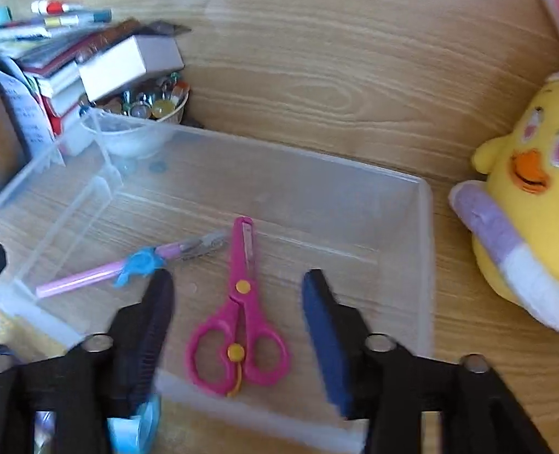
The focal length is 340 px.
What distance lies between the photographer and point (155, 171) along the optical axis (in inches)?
10.44

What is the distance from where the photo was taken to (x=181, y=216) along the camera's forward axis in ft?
0.868

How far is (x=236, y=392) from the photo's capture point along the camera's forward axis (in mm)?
183

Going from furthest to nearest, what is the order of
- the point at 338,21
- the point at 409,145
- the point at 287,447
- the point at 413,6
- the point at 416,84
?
the point at 409,145, the point at 416,84, the point at 338,21, the point at 413,6, the point at 287,447

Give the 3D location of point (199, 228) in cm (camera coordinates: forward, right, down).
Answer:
(25.9, -6.3, 0.1)

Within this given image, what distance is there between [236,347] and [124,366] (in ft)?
0.421

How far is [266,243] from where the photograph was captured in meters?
0.255

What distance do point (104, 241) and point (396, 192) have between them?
0.722 feet

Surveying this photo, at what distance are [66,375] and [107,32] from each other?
278 millimetres

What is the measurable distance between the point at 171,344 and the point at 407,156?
0.271 meters

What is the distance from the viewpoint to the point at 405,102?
0.278 m

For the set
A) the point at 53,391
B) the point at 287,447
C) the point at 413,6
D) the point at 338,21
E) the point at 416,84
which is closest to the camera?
the point at 53,391

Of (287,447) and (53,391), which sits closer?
(53,391)

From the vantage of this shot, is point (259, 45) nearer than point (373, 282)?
No

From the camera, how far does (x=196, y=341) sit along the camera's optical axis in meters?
0.197

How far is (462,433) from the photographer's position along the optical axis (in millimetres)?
55

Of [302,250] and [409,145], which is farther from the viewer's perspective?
[409,145]

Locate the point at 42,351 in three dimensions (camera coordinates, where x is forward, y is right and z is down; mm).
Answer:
(178, -156, 90)

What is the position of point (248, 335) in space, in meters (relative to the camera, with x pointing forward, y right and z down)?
(0.197, -0.018, 0.066)

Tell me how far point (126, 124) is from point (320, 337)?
21.7 cm

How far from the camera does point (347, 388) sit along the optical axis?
7.0 centimetres

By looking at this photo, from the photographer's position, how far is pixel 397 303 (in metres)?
0.195

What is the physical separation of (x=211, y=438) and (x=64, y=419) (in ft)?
0.463
